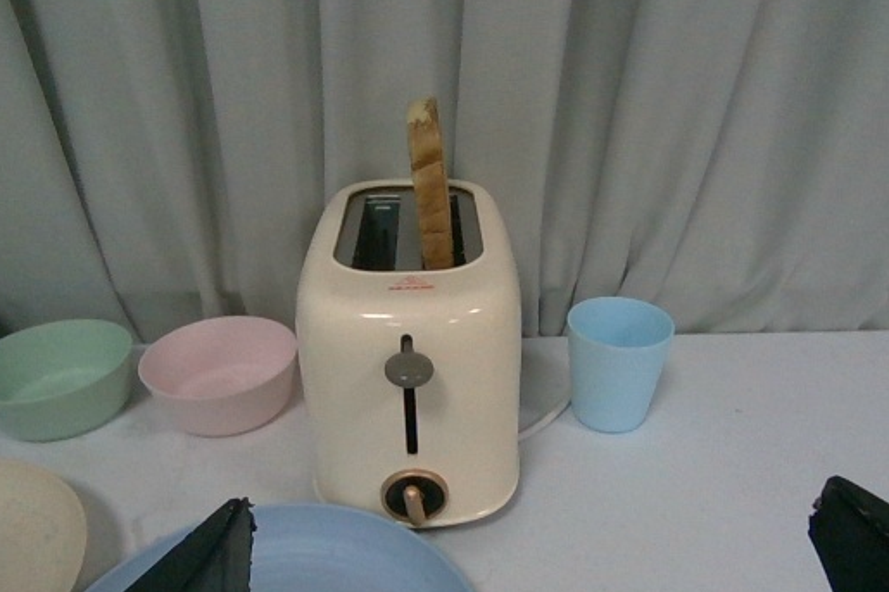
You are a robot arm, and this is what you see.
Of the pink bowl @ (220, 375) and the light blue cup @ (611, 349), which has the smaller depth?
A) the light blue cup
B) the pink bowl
A
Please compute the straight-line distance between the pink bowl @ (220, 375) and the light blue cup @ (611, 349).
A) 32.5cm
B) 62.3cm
A
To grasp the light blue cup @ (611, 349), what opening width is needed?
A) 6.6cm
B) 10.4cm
A
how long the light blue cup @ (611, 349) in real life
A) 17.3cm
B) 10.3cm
B
